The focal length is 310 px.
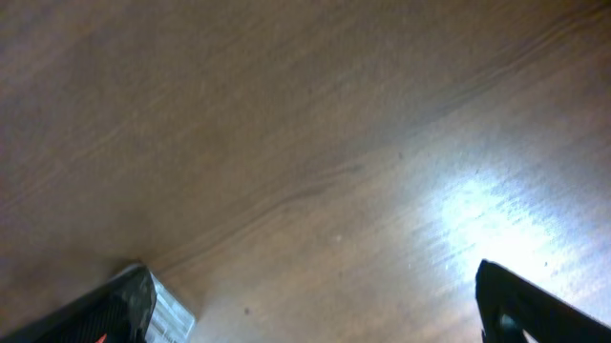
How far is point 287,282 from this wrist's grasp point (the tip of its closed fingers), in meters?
0.297

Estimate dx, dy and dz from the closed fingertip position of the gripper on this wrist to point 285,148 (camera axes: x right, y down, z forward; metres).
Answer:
(-0.018, -0.059, 0.245)

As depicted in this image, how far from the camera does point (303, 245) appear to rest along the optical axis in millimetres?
363

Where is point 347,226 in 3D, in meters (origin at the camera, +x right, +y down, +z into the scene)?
(0.051, 0.065, 0.357)

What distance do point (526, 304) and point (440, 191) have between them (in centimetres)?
29.5

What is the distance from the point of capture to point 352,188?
34.8 centimetres

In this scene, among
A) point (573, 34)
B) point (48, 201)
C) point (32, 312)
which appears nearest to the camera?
point (573, 34)

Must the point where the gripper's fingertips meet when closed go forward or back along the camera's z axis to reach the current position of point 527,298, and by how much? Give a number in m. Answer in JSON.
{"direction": "back", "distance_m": 0.023}

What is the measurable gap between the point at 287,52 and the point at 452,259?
0.988ft

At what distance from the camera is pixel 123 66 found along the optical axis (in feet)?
1.071

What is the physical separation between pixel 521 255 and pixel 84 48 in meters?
0.542

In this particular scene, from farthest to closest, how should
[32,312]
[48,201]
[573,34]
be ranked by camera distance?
[32,312], [48,201], [573,34]

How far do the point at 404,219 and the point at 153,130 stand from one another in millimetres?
299

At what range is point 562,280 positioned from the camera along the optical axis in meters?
0.368

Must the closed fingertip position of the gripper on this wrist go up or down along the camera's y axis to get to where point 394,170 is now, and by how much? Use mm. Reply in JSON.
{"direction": "up", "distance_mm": 35}

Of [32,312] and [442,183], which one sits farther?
[32,312]

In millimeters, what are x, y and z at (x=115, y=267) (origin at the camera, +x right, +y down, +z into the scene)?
(-227, 118, 373)

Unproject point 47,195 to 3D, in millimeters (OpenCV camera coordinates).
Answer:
(-297, 30, 357)

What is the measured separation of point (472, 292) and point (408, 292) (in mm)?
78

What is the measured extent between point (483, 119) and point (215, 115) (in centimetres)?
28.9

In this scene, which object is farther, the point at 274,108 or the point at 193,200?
the point at 193,200

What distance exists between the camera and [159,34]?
31.9cm

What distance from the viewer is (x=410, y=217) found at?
0.354 meters

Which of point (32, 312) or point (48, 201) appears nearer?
point (48, 201)

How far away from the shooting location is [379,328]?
385 millimetres

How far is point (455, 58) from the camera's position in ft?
1.044

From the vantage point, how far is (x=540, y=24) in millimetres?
310
